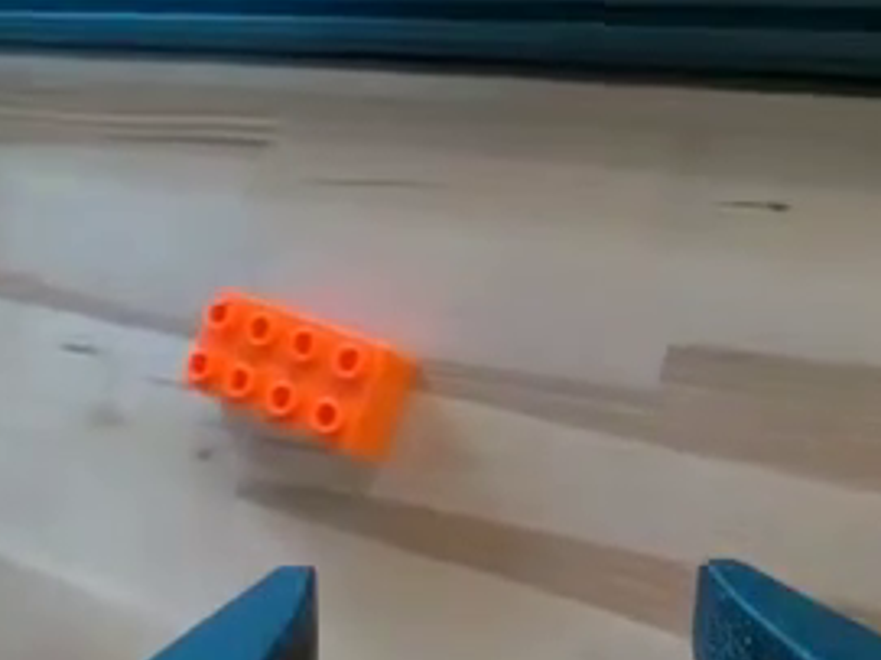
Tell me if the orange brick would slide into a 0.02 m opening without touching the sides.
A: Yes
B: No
B
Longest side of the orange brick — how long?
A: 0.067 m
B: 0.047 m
A
